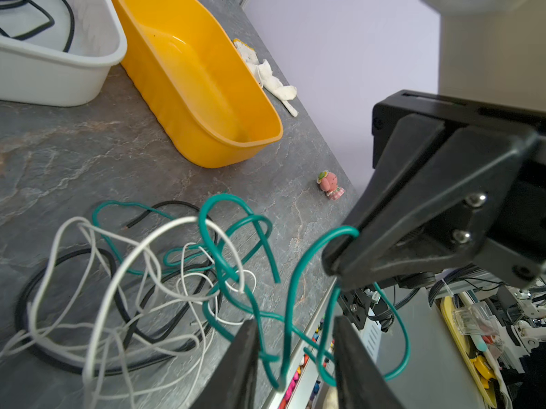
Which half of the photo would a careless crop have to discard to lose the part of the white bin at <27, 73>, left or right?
left
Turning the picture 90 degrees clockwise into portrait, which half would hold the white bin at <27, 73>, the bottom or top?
top
